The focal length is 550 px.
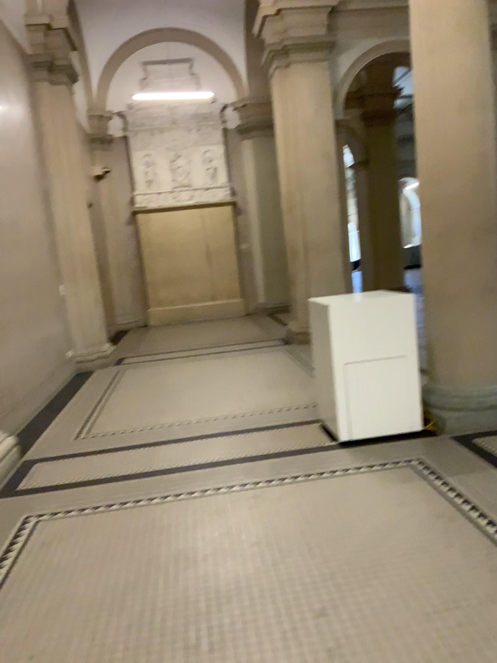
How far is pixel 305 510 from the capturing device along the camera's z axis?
9.70 feet

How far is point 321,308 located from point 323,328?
5.7 inches

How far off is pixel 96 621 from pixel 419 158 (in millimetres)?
3412

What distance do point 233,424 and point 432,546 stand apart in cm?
226

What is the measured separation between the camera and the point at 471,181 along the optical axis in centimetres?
376

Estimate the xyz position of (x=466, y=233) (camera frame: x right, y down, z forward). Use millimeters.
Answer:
(1498, -667, 3809)

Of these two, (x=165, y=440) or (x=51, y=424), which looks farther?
(x=51, y=424)

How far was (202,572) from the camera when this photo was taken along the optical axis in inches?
97.4

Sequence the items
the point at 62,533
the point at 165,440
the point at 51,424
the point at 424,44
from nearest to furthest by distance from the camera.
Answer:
1. the point at 62,533
2. the point at 424,44
3. the point at 165,440
4. the point at 51,424

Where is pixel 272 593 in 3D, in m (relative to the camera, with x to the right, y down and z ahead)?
(0.09, 1.09, 2.27)

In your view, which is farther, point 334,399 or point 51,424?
point 51,424

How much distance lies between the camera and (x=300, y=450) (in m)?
3.84

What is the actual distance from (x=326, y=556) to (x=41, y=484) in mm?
2108

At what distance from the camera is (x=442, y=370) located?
4012 mm

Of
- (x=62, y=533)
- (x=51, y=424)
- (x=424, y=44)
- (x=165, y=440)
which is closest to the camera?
(x=62, y=533)

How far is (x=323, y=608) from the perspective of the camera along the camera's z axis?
2.14m

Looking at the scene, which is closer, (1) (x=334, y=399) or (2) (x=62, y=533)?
(2) (x=62, y=533)

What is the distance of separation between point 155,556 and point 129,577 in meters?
0.18

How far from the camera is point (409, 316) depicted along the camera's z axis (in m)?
3.83

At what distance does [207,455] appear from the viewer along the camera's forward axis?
3.91 m

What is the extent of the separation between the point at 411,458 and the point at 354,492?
0.59m

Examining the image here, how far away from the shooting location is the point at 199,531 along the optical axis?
2.86m

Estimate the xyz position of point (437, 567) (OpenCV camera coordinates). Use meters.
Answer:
(0.80, 1.01, 2.33)
